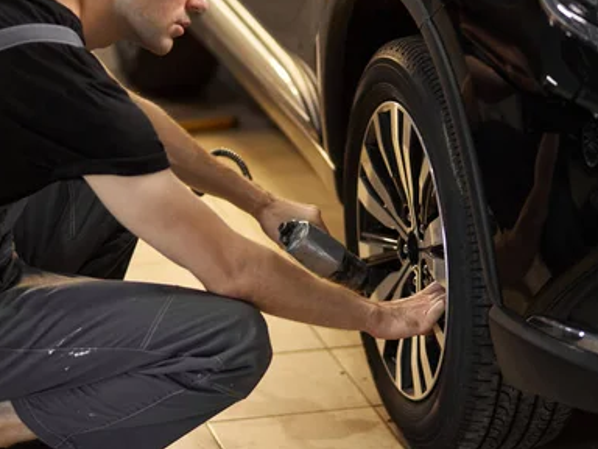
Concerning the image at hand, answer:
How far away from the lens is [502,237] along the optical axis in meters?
2.35

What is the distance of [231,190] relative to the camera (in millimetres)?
2782

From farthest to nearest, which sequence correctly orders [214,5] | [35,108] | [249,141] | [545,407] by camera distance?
[249,141], [214,5], [545,407], [35,108]

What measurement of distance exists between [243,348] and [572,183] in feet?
1.96

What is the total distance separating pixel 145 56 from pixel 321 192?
3.15 feet

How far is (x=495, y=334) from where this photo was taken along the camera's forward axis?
7.87 ft

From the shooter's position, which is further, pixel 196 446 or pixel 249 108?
pixel 249 108

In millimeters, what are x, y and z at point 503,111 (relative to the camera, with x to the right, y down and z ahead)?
(312, -172, 2297)

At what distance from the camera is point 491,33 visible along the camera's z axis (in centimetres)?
230

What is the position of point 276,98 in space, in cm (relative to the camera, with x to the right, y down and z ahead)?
(-5, -29, 342)

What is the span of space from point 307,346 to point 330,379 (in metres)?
0.17

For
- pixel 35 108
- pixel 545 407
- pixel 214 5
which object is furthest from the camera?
pixel 214 5

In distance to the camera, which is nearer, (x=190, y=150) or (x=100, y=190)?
(x=100, y=190)

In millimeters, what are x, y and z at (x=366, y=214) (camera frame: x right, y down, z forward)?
(135, -20, 3007)

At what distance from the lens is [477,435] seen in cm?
269

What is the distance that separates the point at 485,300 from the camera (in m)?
2.51

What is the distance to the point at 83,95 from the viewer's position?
2.21 m

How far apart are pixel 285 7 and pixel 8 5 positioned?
111cm

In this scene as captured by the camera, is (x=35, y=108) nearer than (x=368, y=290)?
Yes

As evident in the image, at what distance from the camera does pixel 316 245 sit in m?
2.58

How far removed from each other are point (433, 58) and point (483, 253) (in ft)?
1.10

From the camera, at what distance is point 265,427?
118 inches

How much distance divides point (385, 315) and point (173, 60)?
2.55 m
